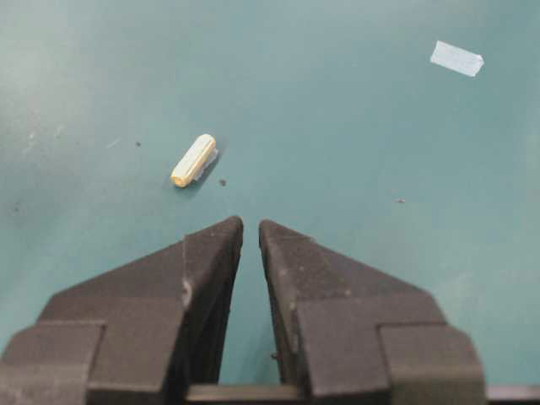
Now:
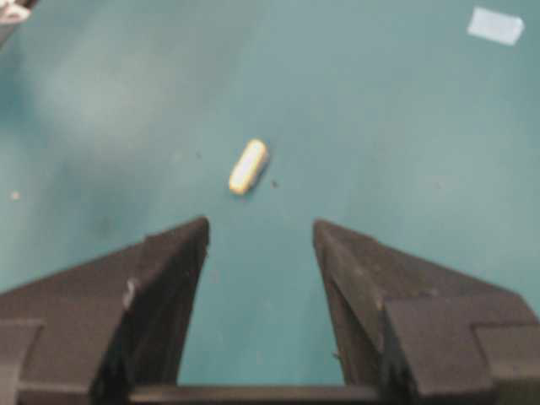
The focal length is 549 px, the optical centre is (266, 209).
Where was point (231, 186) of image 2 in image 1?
[172, 178]
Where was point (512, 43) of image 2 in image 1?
[472, 76]
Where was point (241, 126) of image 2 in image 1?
[190, 122]
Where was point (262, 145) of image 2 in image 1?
[211, 138]
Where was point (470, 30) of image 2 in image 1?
[431, 60]
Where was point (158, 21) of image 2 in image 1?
[110, 16]
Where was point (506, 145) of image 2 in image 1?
[470, 166]
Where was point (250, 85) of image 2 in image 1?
[203, 84]
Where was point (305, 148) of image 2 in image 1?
[259, 149]
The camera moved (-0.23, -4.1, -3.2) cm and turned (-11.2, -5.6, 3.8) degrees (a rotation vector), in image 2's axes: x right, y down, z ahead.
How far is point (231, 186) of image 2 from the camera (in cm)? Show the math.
In image 1: (172, 178)
Lens distortion: small
Without the rotation = (172, 178) rotated by (11.2, 5.6, -3.8) degrees = (219, 74)
Parallax in y = 74 − 186 = -112 px
Pixels from centre = 74 − 209 = -135 px
Depth = (focal length × move down − pixels from centre × move ahead) ÷ parallax = (549 × (-4.1) − (-135) × (-3.2)) ÷ (-112) = (-2250.9 − 432) ÷ (-112) = -2682.9 ÷ (-112) = 24.0 cm
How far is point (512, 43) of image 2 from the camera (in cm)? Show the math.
In image 1: (472, 76)
Lens distortion: small
Without the rotation = (472, 76) rotated by (11.2, 5.6, -3.8) degrees = (540, -71)
Parallax in y = -71 − 43 = -114 px
Pixels from centre = -71 − 209 = -280 px
Depth = (focal length × move down − pixels from centre × move ahead) ÷ parallax = (549 × (-4.1) − (-280) × (-3.2)) ÷ (-114) = (-2250.9 − 896) ÷ (-114) = -3146.9 ÷ (-114) = 27.6 cm
